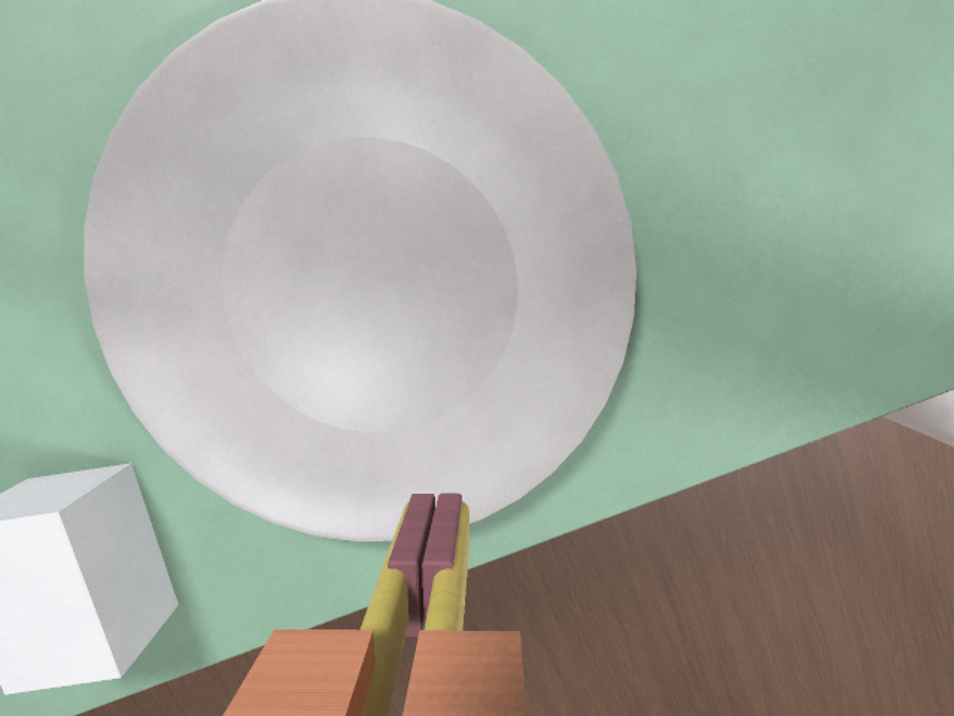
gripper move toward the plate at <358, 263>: 5.1 cm to the left; 7.2 cm up; 11.9 cm forward
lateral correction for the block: left
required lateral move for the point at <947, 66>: right
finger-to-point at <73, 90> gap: 25.8 cm
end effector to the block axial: 7.2 cm
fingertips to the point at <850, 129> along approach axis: 13.2 cm
